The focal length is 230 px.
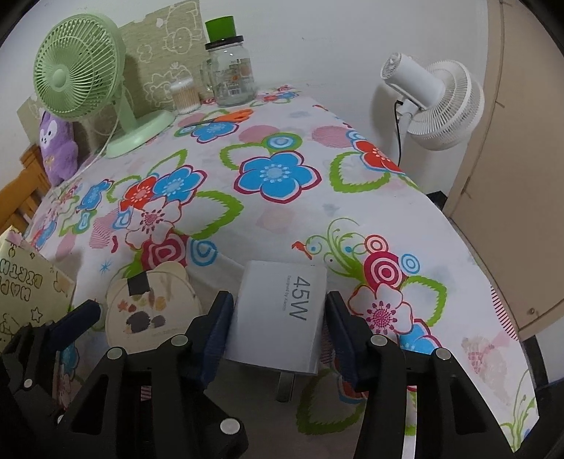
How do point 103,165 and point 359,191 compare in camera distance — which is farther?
point 103,165

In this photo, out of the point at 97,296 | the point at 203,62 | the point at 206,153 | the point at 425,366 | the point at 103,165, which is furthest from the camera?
the point at 203,62

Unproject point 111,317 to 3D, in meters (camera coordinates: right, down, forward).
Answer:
(-0.117, 0.059, 0.113)

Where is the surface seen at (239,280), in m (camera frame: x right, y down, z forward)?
(-0.028, 0.033, 0.143)

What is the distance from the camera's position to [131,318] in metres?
0.12

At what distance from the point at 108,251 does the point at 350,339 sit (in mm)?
225

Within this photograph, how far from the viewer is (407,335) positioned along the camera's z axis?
10.6cm

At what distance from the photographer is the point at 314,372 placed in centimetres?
8.6

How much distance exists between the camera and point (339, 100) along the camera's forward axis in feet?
1.85

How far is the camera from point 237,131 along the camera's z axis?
0.967ft

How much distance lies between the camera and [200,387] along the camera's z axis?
0.197 ft

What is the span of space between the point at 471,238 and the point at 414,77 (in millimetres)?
964

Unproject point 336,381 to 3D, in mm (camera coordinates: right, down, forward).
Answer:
(29, 79, 96)

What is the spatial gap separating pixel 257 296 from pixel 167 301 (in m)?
0.07

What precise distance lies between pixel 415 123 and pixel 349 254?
536 millimetres

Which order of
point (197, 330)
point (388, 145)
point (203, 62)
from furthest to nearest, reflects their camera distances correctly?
1. point (388, 145)
2. point (203, 62)
3. point (197, 330)

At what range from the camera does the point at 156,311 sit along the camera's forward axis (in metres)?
0.12

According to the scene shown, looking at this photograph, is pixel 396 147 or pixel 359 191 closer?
pixel 359 191

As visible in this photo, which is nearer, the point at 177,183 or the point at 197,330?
the point at 197,330

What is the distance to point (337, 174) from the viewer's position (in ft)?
0.67

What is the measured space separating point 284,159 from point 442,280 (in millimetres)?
185

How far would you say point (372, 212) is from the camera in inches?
6.66

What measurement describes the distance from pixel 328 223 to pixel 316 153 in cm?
10.0
